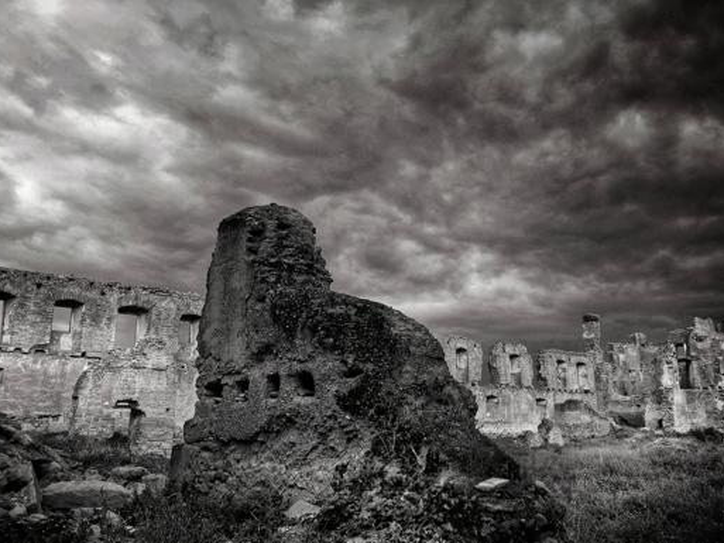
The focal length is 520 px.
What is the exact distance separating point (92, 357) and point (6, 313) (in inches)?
122

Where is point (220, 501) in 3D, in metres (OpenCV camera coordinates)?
(-1.69, 2.75, 6.20)

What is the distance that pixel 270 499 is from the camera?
5.96 metres

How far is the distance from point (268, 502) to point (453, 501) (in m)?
2.15

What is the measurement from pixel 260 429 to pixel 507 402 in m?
24.6

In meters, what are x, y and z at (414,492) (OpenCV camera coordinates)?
(0.54, 2.32, 5.45)

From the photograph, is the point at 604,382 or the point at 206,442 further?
the point at 604,382

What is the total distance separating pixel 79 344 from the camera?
61.3ft

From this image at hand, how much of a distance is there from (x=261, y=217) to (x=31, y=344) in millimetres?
14604

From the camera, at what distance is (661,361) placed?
32.3 m

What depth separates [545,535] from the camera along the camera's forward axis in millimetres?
4929

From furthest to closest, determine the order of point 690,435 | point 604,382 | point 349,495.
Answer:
point 604,382 > point 690,435 > point 349,495

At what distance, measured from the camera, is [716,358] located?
3262 cm

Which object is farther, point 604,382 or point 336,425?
point 604,382

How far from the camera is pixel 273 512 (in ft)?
18.7

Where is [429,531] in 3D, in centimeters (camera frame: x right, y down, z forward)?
(65, 251, 503)

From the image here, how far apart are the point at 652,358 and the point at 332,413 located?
115 feet

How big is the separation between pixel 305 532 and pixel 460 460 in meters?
1.79

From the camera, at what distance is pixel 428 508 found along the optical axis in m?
5.22

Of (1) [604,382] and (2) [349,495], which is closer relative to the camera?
(2) [349,495]

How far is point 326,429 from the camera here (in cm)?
615

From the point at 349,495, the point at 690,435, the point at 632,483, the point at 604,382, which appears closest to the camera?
the point at 349,495

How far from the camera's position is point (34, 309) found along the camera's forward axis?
17889mm
